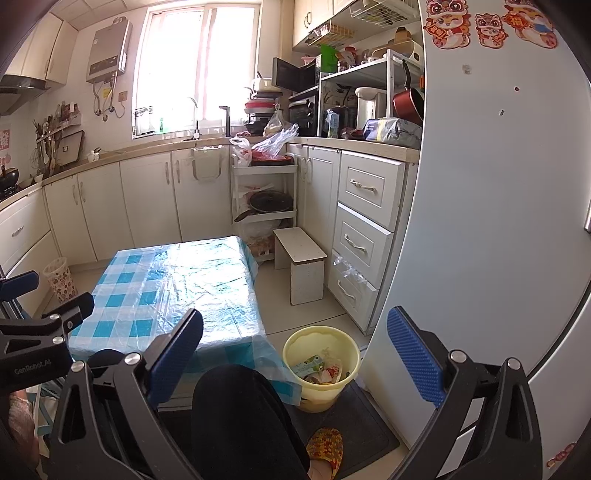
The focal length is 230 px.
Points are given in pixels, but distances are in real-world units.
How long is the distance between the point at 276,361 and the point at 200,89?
2045 mm

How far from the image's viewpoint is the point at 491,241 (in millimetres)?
260

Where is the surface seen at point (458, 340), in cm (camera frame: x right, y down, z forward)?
(31.5, 17.9, 32.8)

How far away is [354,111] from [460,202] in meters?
1.02

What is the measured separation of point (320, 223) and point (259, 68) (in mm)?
1532

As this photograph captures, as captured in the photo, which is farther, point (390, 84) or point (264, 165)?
point (264, 165)

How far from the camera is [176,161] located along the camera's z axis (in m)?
1.18

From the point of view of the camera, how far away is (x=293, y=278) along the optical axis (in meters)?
1.07

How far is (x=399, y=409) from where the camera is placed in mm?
480

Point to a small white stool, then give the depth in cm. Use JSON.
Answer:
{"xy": [301, 268], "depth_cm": 105.2}

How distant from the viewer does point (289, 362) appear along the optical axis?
2.097ft

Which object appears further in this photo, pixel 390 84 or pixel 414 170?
pixel 390 84

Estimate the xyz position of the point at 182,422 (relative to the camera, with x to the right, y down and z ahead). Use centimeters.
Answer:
(-38.5, 59.4, 52.6)

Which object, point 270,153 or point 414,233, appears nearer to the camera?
point 414,233

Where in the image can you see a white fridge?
(499, 222)

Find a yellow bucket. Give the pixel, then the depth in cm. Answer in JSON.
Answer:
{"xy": [321, 366], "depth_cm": 68.1}

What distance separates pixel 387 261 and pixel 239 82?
1870mm

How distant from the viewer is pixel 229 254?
0.71 metres

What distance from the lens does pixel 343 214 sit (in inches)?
35.81

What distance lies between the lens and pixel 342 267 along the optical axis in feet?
3.15
